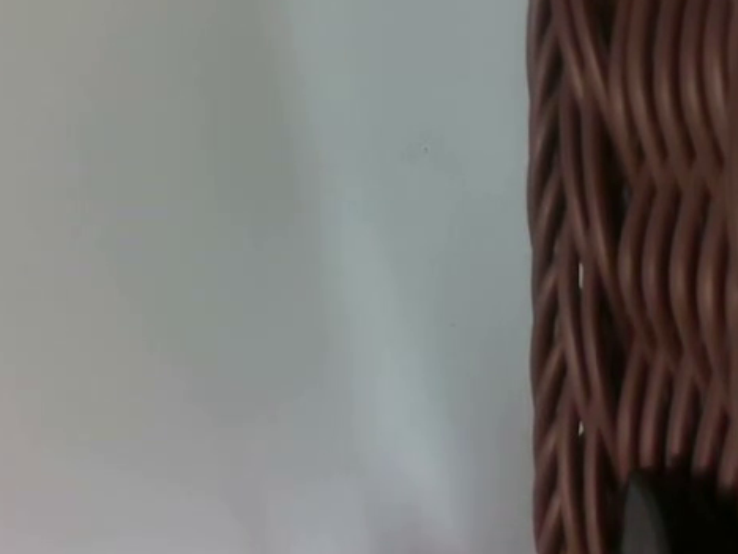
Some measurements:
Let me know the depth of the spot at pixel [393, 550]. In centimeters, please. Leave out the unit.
41.9
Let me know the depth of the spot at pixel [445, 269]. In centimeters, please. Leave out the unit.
44.4
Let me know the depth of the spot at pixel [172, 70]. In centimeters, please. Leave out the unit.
39.6
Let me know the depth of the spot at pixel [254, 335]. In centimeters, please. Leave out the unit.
40.1
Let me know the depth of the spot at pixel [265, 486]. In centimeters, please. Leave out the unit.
39.7
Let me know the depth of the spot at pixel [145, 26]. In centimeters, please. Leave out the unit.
39.3
